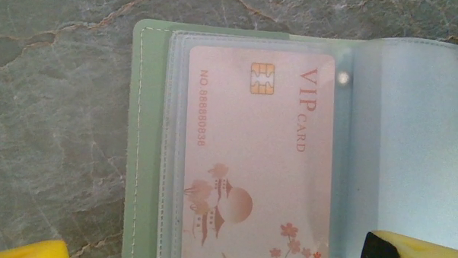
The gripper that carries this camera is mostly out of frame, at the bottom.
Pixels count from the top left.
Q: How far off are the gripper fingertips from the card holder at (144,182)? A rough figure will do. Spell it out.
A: Thirty-four millimetres
